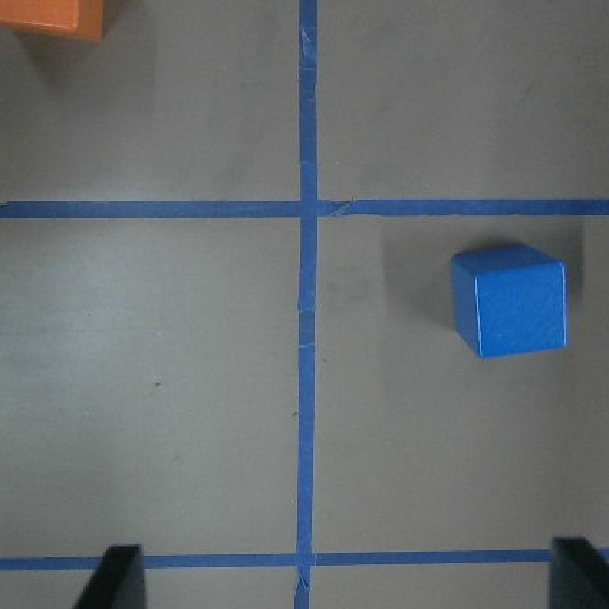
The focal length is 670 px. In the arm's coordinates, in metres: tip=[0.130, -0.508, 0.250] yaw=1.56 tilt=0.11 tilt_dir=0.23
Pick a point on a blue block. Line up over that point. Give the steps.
Blue block: pixel (509, 299)
Where the gripper would land: (301, 321)
Offset right in the image ≈ 0.110 m
Offset up in the image ≈ 0.021 m
Image right, in the arm's axes = (cos(yaw), sin(yaw)) = (cos(1.56), sin(1.56)) = (0.011, 1.000)
Image up, in the arm's axes = (-sin(yaw), cos(yaw)) = (-1.000, 0.011)
Move = offset right × image right + offset up × image up = 0.110 × (0.011, 1.000) + 0.021 × (-1.000, 0.011) = (-0.020, 0.110) m
Goal = tip + move = (0.130, -0.508) + (-0.020, 0.110) = (0.110, -0.398) m
Distance to move = √((-0.020)² + 0.110²) = 0.112 m
Already lined up (within 0.02 m)? 0.112 ≥ 0.02, so no
